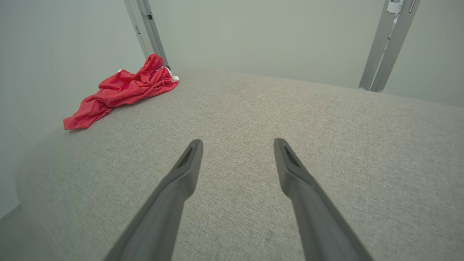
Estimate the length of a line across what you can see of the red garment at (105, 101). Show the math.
Actual size: about 24.6 cm
Edges: (63, 124), (167, 68)
Size in pixels = sqrt((167 - 63)^2 + (124 - 68)^2) = 118 px
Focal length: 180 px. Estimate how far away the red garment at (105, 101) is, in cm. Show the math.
Depth = focal length * actual size / size in pixels = 180 * 24.6 / 118 = 37.5 cm
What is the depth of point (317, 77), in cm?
66.5
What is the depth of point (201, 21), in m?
0.78
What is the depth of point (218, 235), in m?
0.17
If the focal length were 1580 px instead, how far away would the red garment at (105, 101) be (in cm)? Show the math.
Depth = focal length * actual size / size in pixels = 1580 * 24.6 / 118 = 329.4 cm
